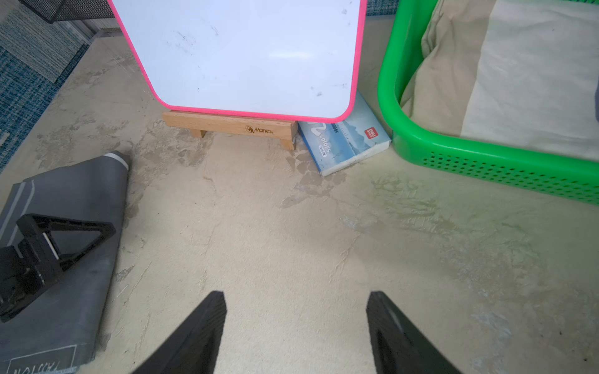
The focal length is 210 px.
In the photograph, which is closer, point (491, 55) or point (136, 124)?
point (491, 55)

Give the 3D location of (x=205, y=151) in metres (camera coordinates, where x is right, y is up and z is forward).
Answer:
(-0.147, 0.052, 0.343)

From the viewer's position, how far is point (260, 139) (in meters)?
0.333

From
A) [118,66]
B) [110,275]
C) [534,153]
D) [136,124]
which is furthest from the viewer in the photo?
[118,66]

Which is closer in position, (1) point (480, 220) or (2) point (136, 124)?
(1) point (480, 220)

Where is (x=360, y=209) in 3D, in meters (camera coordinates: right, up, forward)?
(0.081, -0.028, 0.264)

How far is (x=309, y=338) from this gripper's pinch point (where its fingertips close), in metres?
0.164

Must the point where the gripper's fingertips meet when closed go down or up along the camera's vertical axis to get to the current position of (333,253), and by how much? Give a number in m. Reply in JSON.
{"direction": "down", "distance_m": 0.025}

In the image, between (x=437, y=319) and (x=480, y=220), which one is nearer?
(x=437, y=319)

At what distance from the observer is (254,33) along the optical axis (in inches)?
8.57

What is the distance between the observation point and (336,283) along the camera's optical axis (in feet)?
0.781

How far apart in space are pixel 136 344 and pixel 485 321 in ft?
1.255

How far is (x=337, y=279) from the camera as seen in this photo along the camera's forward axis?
24.0 centimetres

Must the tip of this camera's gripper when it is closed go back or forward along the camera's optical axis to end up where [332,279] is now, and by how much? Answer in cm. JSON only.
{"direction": "forward", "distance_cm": 14.5}

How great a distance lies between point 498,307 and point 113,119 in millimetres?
639

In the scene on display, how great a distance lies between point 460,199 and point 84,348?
18.80 inches

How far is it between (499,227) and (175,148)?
0.456 meters

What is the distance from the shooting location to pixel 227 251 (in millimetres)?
273

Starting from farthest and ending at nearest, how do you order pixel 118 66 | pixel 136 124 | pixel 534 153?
1. pixel 118 66
2. pixel 136 124
3. pixel 534 153

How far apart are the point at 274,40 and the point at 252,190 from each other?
0.567 feet

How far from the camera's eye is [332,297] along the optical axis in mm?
234

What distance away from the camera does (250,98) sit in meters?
0.264

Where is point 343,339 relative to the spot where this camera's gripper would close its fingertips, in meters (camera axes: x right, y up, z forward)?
(0.048, -0.099, 0.123)

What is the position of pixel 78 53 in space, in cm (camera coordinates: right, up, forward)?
(-54.9, 31.1, 53.0)

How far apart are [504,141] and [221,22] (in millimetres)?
305

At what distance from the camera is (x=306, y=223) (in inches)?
10.61

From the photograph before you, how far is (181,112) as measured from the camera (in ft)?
0.989
